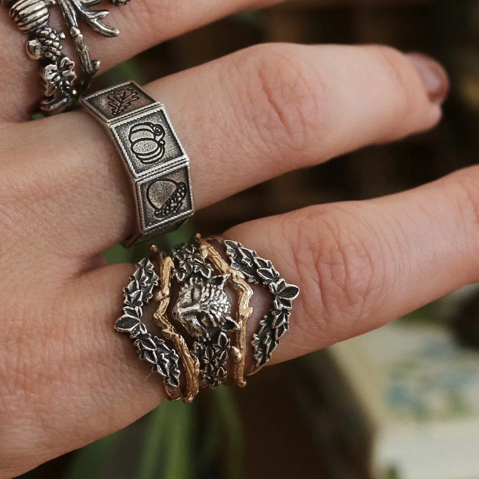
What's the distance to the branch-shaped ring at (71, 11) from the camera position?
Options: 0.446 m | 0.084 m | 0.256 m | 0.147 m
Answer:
0.147 m
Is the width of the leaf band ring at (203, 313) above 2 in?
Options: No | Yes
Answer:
No
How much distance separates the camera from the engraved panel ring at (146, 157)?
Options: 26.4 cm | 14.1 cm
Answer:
14.1 cm
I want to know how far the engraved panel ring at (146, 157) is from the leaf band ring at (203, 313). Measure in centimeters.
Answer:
2.0 cm
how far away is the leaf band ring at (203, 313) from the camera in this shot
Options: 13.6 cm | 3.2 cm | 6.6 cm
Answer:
13.6 cm
